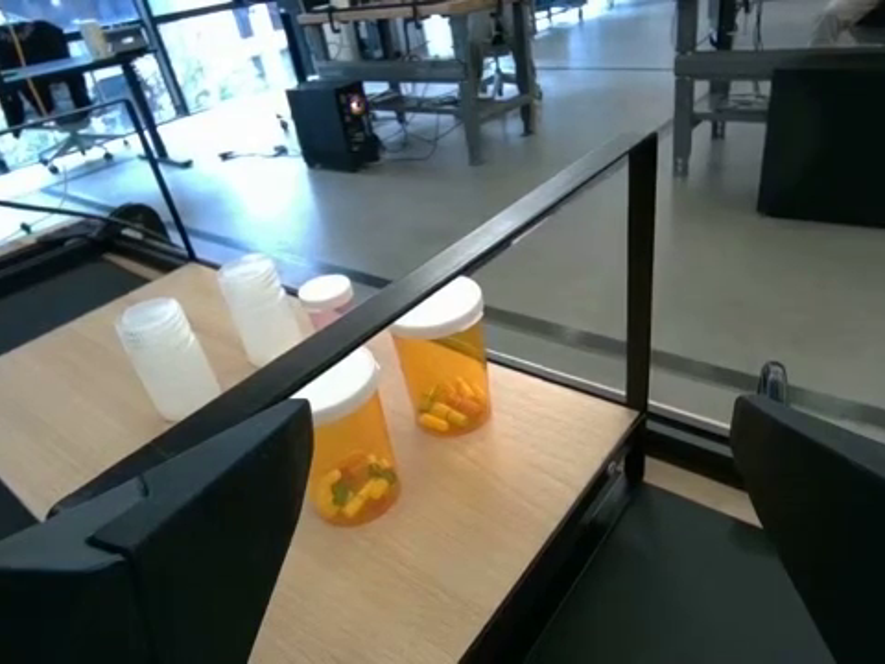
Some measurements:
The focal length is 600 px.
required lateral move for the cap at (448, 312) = left
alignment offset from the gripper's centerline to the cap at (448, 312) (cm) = 2 left, 3 down
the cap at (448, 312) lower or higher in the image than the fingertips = higher
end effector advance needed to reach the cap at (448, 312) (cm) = 15
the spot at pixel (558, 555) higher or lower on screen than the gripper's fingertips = lower
